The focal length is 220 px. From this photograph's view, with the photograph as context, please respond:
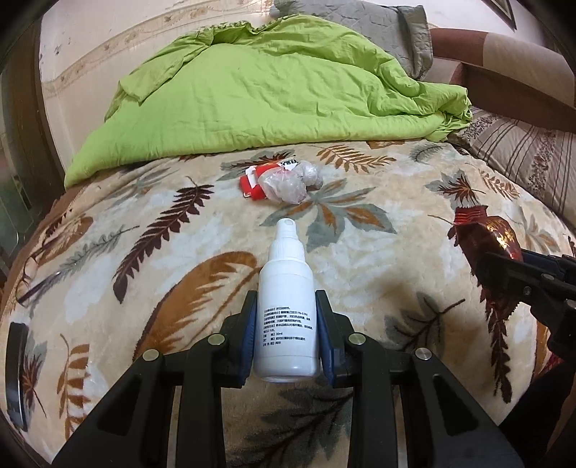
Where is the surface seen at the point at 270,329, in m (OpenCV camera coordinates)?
(-0.007, 0.038, 0.087)

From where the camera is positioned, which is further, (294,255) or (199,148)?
(199,148)

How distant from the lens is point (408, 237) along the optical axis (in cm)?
22.3

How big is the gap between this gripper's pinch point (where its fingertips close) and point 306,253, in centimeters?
8.9

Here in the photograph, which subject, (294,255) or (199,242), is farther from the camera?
(199,242)

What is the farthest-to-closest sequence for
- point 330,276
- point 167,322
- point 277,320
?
point 330,276 > point 167,322 > point 277,320

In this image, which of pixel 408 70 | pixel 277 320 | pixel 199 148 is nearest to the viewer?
pixel 277 320

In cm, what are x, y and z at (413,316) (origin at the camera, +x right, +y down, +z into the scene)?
(10.0, 6.1, 14.8)

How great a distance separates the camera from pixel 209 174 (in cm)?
37.2

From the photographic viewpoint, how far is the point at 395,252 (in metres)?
0.207

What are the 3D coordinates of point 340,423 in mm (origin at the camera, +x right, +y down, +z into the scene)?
(33, 113, 98)

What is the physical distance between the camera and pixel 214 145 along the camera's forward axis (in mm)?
446

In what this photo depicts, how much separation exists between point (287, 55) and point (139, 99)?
0.468m

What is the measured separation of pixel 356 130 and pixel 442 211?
0.302 meters

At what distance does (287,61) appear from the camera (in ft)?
1.669

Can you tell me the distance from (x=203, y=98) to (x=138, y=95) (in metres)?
0.209

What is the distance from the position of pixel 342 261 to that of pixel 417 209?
6.01 inches

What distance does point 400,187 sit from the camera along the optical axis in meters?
0.307

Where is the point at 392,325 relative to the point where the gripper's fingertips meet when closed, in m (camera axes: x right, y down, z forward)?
(0.079, 0.030, 0.014)

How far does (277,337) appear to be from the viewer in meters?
0.084

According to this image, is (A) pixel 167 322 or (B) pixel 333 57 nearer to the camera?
(A) pixel 167 322

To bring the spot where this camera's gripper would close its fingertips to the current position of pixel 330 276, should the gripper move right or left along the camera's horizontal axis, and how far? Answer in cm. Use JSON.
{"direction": "right", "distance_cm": 3.8}

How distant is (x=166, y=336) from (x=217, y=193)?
0.744 feet

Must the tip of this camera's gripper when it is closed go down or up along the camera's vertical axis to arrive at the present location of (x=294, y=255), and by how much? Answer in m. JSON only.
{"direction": "up", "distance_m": 0.026}

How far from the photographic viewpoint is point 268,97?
47.6 centimetres

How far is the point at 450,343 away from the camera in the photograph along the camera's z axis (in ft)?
0.402
